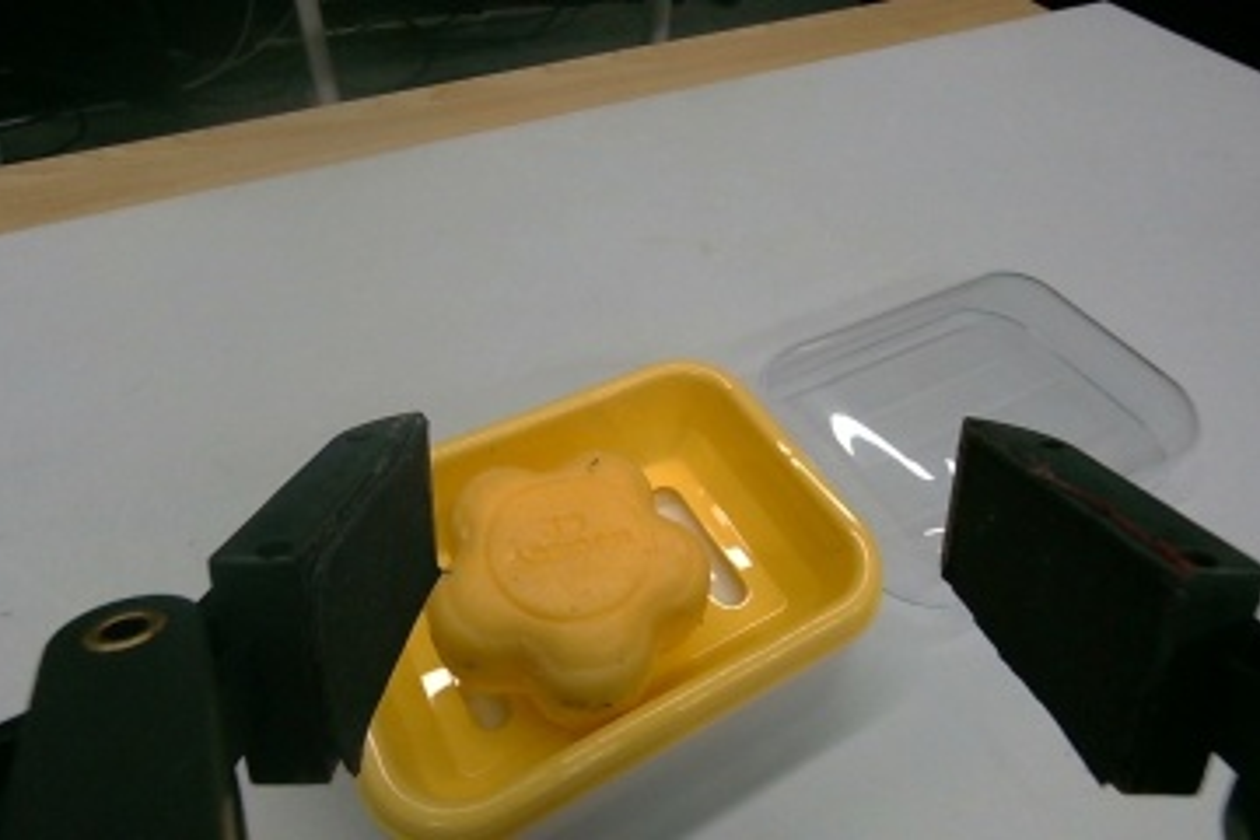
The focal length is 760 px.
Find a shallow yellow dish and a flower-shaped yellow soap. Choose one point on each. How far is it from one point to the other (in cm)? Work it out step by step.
Shallow yellow dish: pixel (474, 768), depth ≈ 17.6 cm
Flower-shaped yellow soap: pixel (572, 589), depth ≈ 16.3 cm
Difference in the image plane ≈ 5.0 cm
Depth difference = 17.6 − 16.3 = 1.3 cm
Straight-line distance = √(difference in the image plane² + depth difference²) = √(5.0² + 1.3²) = 5.2 cm
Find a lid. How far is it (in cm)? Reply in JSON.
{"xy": [988, 351], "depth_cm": 28.8}
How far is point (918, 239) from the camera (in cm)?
33.2
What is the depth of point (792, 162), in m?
0.366
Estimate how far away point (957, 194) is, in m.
0.357
